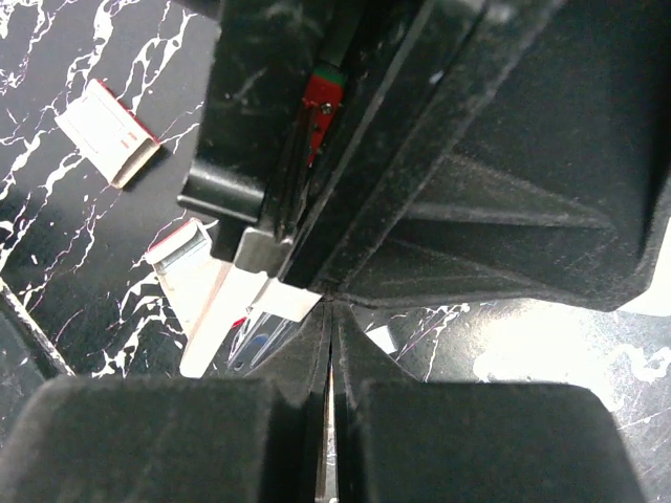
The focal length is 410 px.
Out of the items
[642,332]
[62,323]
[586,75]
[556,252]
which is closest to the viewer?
[586,75]

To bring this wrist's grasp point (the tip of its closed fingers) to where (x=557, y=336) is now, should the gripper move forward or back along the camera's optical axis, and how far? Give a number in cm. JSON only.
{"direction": "forward", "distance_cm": 5.7}

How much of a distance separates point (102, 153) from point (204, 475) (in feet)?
0.931

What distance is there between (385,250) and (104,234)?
251 mm

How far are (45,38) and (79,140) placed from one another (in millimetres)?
104

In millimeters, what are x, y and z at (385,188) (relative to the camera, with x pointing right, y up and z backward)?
(6, 8, -48)

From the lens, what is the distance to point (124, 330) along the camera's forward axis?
0.253 m

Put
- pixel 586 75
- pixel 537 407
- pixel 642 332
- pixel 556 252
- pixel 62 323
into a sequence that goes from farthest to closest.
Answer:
pixel 62 323 > pixel 642 332 > pixel 556 252 > pixel 586 75 > pixel 537 407

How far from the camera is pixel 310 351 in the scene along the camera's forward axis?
0.312 ft

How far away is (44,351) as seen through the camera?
265 mm

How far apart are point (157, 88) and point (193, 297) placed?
0.146 m

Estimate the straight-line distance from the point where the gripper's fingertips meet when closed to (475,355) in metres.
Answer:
0.102

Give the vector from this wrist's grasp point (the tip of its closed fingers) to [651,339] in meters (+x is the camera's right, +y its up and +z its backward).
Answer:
(0.155, -0.021, -0.048)

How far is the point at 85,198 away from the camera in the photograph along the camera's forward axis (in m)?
0.274

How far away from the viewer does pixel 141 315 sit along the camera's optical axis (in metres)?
0.253

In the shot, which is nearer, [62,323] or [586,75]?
[586,75]

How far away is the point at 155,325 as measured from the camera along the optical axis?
0.250 meters

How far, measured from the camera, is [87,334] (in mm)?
258

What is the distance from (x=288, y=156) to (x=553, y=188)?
4.4 cm

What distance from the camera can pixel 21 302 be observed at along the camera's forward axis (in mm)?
271

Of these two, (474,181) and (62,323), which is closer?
(474,181)

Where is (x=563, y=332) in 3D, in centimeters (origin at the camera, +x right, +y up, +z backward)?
(11.5, -3.9, -20.5)

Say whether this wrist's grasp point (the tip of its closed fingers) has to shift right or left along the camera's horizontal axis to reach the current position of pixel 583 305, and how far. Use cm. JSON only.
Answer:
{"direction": "right", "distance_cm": 6.0}

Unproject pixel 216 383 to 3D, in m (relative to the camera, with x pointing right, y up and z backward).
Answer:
(-0.010, -0.010, -0.034)

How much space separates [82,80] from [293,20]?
0.324 meters

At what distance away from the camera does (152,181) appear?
266mm

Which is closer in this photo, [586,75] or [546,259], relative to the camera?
[586,75]
